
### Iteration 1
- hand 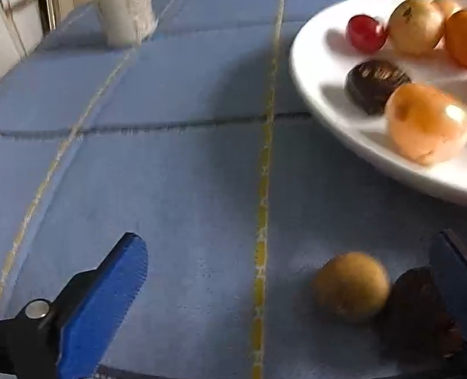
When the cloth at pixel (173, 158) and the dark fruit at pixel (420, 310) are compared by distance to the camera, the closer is the dark fruit.
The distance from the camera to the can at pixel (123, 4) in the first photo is thirteen inches.
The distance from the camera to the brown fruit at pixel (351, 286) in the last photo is five inches.

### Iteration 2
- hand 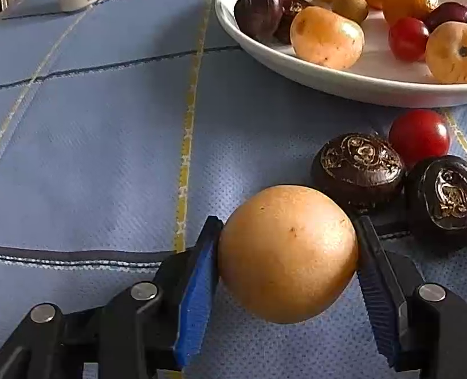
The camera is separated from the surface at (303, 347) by five inches.
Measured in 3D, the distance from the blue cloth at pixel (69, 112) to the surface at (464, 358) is ten inches.
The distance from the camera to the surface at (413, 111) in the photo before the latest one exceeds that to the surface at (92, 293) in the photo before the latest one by two inches.
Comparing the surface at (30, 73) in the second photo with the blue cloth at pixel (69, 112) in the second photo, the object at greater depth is the surface at (30, 73) in the second photo.
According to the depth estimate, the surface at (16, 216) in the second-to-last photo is eight inches from the camera.
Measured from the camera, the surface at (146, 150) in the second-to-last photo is nine inches away.
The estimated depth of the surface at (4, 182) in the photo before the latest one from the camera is nine inches.
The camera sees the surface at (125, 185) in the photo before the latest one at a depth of eight inches.
